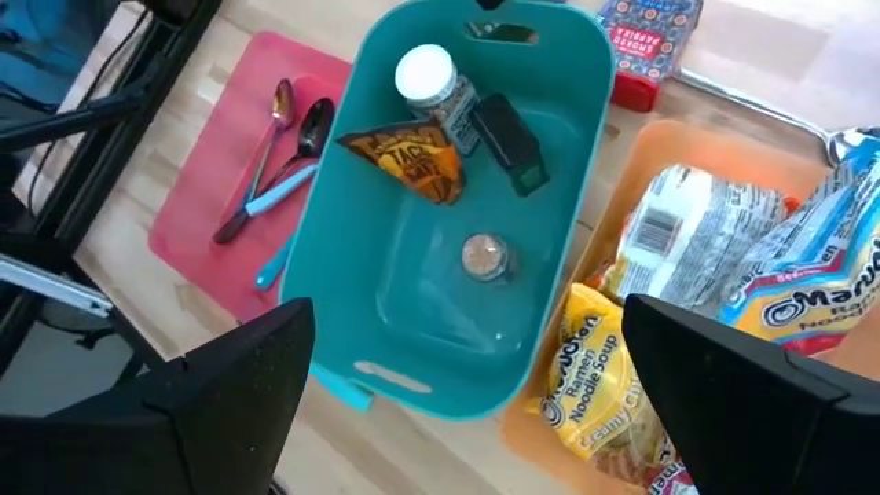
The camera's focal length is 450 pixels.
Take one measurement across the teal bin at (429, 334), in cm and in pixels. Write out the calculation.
Real size ≈ 20.9 cm
Opposite edges: (320, 164), (572, 234)
Apparent size = √((572 - 320)² + (234 - 164)²) = 262 px
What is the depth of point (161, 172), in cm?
56.3
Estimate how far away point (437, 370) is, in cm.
38.0
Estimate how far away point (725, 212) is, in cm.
30.1
